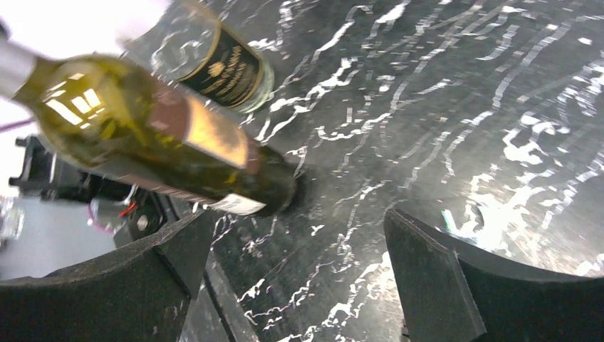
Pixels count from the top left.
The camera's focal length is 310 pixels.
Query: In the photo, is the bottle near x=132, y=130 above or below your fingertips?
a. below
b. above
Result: b
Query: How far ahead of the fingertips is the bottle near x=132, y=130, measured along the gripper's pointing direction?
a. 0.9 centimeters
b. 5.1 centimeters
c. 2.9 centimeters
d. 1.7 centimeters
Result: b
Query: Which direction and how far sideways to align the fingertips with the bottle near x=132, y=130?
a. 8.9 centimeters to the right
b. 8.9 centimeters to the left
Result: b
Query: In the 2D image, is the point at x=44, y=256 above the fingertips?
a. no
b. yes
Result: a
